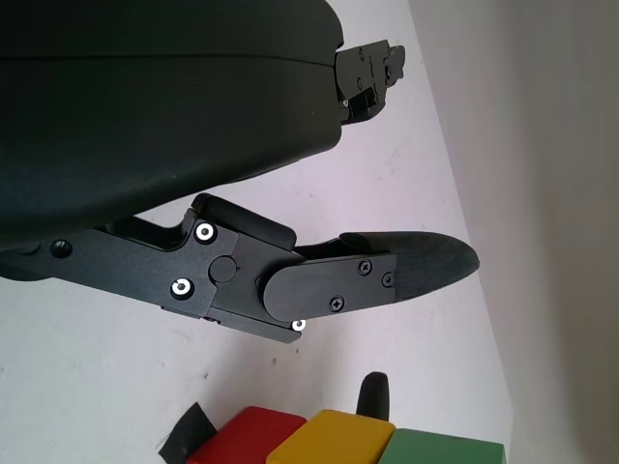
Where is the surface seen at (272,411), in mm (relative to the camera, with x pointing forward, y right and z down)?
(213, -21, 103)

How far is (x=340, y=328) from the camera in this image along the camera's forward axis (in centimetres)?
32.6

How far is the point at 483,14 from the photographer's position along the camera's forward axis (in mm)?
443

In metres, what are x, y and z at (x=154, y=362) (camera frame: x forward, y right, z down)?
(0.181, -0.074, 0.064)

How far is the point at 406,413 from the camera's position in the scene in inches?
16.33

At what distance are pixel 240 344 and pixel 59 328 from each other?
0.103 meters

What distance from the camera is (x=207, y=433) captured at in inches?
7.94

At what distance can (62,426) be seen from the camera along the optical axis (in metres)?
0.147

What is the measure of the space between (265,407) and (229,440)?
0.046m

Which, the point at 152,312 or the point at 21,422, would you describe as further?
the point at 152,312

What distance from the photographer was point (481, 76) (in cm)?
47.3

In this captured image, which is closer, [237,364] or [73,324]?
[73,324]

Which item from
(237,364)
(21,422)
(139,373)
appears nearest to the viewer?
(21,422)

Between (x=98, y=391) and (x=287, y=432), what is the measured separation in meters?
0.092

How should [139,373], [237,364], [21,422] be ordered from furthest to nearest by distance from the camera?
[237,364]
[139,373]
[21,422]

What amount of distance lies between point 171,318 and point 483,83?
1.527 ft

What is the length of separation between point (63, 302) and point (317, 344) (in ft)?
0.620

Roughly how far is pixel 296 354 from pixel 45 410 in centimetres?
16.0

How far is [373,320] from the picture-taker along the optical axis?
376mm

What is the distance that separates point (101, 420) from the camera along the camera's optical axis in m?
0.159

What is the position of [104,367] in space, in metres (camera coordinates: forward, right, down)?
(0.162, -0.088, 0.060)

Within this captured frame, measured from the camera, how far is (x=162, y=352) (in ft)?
0.606

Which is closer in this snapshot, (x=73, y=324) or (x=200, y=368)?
(x=73, y=324)
